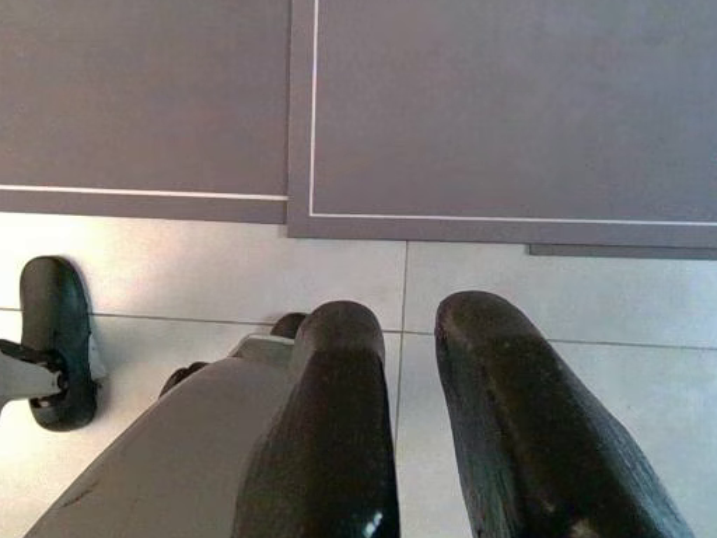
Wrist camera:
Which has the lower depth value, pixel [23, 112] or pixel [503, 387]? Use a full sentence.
Weighing pixel [23, 112] against pixel [503, 387] for camera distance, the nearer is pixel [503, 387].

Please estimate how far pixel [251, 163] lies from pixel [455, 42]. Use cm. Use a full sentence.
From pixel [251, 163] to pixel [455, 42] it is 23.2 cm.

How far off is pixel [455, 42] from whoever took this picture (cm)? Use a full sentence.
In camera coordinates, pixel [455, 42] has a depth of 55.3 cm.

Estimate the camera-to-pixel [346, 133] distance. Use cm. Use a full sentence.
The camera sees pixel [346, 133] at a depth of 56.3 cm.

